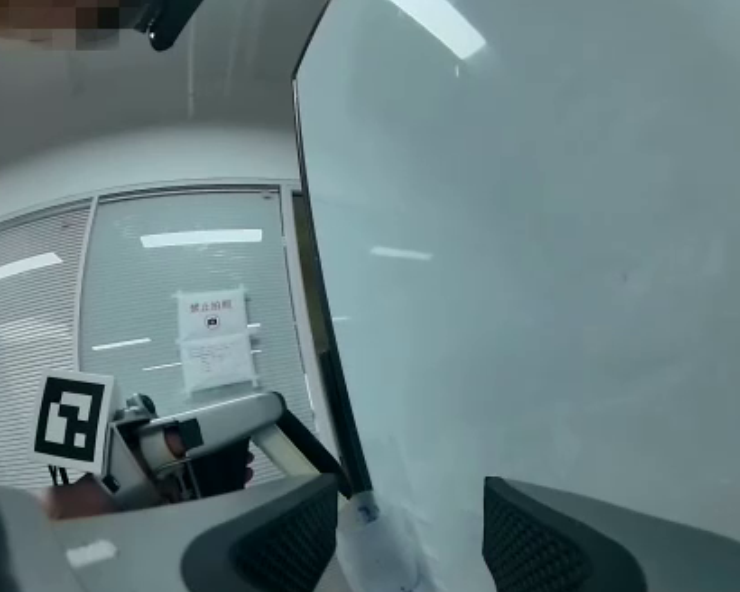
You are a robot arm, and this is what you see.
i need the depth for the whiteboard located at [643, 222]
A rough figure will do.

73 mm

please estimate depth for the box located at [376, 556]
A rough figure will do.

168 mm

What depth would a depth sensor at the camera report for the spot at pixel [600, 213]? A rough figure will do.

88 mm

Which one is farther, camera-wise: the spot at pixel [417, 536] or the spot at pixel [506, 403]?

the spot at pixel [417, 536]

